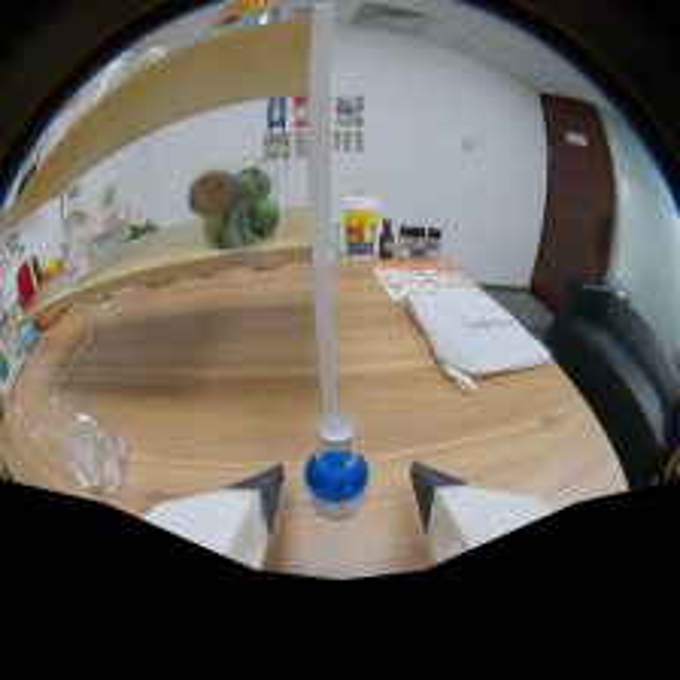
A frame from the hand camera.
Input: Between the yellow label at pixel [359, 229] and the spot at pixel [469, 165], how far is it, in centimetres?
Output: Close to 187.2cm.
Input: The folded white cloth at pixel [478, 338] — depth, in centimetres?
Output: Somewhere near 31.7cm.
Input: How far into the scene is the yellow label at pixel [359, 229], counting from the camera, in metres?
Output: Looks like 0.559m.
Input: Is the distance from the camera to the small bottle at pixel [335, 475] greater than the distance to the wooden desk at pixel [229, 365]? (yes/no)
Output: no
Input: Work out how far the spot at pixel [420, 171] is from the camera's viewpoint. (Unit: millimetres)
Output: Approximately 1642mm.
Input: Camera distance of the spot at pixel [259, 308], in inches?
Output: The spot at pixel [259, 308] sits about 16.5in away.
